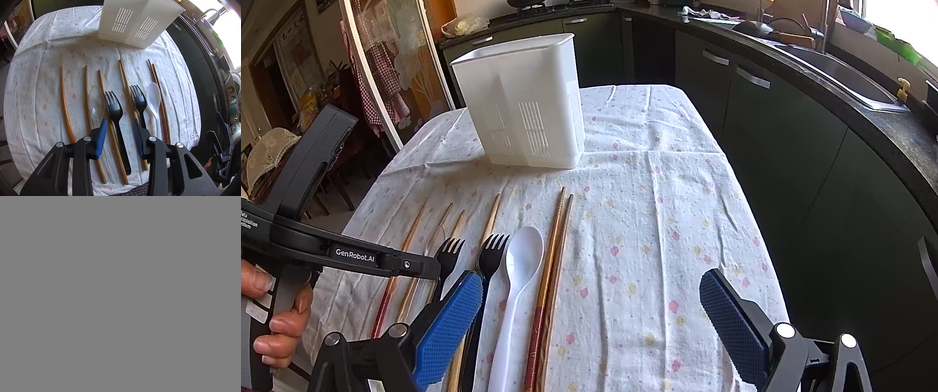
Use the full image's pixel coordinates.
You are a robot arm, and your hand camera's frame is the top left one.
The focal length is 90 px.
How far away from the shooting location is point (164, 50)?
24.5 centimetres

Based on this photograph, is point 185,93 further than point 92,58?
Yes

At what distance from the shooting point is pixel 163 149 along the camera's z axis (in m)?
0.063

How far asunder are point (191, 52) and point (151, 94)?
56.2cm

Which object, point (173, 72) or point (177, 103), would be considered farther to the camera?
point (173, 72)

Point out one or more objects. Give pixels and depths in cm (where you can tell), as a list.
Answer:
- white spoon [153, 98]: 18.5 cm
- flowered tablecloth [37, 93]
- white slotted utensil holder [140, 22]: 13.5 cm
- clear spoon [96, 101]

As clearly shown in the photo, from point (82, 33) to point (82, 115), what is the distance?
0.196 meters

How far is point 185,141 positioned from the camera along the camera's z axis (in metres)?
0.196

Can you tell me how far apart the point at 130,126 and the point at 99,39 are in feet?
0.668

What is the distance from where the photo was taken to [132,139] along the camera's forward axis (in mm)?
158

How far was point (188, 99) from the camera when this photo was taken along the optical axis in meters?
0.236

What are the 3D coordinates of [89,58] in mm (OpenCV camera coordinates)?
(-61, -80, 167)

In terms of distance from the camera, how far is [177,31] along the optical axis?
0.434 m

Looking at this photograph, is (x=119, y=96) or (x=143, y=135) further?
(x=119, y=96)

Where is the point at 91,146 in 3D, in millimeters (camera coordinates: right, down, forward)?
(-25, 43, 74)

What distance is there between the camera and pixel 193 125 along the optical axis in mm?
221

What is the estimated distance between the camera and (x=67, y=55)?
6.08 inches

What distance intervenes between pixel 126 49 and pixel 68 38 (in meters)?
0.144
